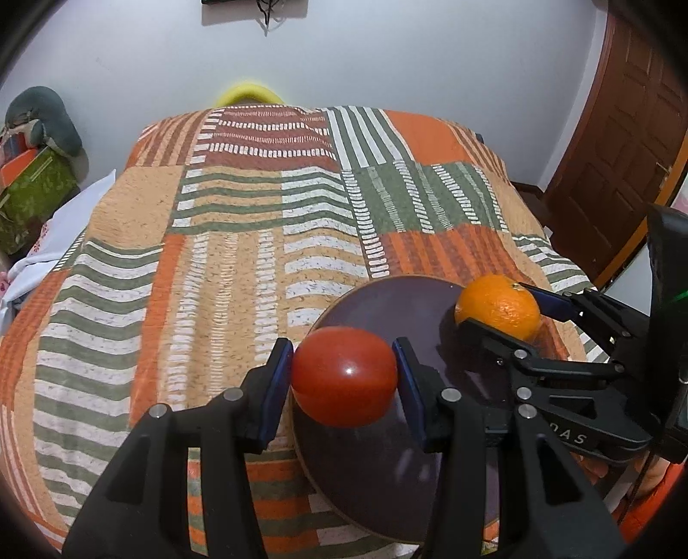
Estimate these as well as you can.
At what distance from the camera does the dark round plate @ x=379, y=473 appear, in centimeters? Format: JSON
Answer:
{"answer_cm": 11.8}
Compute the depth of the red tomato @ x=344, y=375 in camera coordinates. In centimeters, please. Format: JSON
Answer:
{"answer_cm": 8.7}
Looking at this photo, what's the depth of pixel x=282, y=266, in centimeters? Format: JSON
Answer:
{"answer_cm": 21.3}
